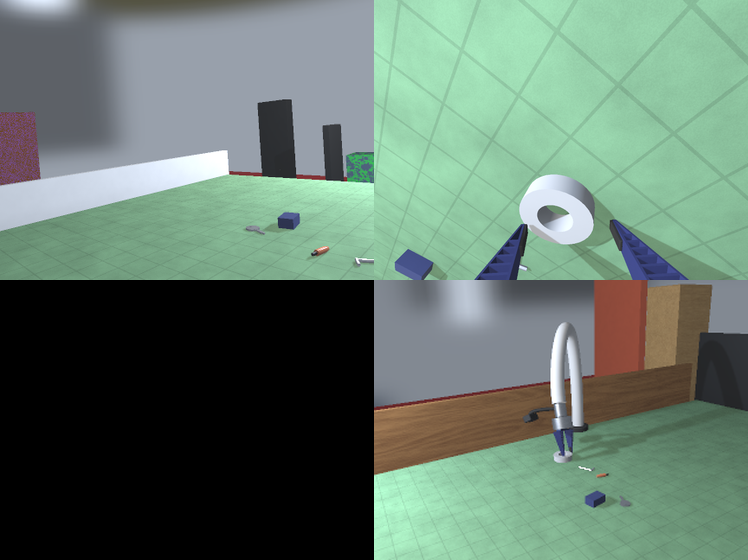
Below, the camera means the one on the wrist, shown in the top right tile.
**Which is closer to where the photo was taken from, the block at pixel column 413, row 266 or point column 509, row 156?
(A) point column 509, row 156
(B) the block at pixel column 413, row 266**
(A) point column 509, row 156

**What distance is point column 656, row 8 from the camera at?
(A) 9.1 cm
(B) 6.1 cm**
(A) 9.1 cm

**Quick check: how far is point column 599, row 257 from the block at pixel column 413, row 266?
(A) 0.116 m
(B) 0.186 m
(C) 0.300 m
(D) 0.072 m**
(C) 0.300 m

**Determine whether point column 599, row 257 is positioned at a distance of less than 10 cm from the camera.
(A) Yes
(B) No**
(B) No

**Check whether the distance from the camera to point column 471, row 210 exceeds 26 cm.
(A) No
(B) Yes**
(A) No

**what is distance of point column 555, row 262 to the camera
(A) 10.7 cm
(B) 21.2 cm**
(B) 21.2 cm

